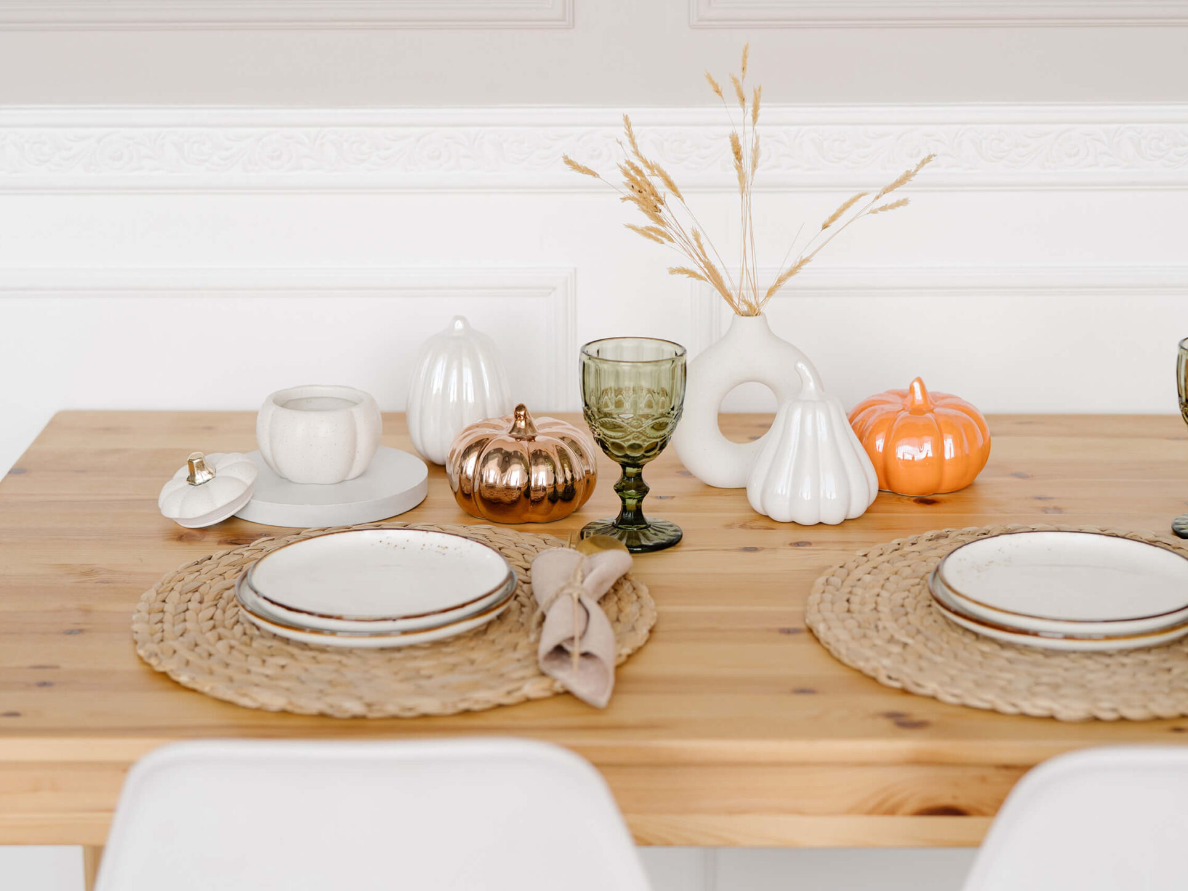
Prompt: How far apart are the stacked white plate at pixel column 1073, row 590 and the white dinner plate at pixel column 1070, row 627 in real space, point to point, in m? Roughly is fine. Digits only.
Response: 0.09

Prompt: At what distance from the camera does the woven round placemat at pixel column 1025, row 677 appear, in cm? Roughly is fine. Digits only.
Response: 127

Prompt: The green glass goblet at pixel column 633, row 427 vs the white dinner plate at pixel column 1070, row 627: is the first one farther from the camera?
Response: Yes

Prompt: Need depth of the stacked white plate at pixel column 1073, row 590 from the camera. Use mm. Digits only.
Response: 1379

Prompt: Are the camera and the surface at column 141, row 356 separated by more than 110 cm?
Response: Yes

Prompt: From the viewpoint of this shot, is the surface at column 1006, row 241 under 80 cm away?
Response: No

